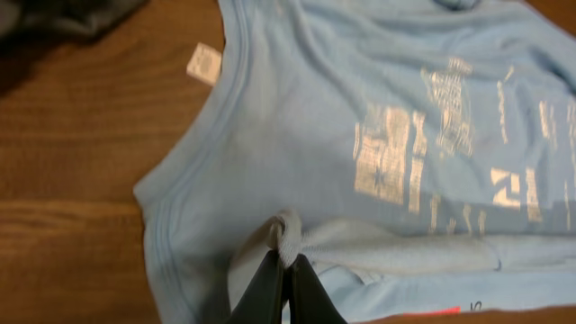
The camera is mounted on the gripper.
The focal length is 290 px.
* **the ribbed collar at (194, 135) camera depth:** 22 centimeters
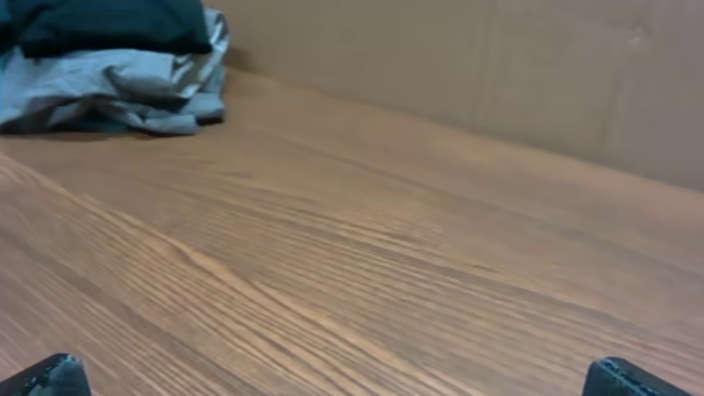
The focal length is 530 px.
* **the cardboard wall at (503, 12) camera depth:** 59 centimeters
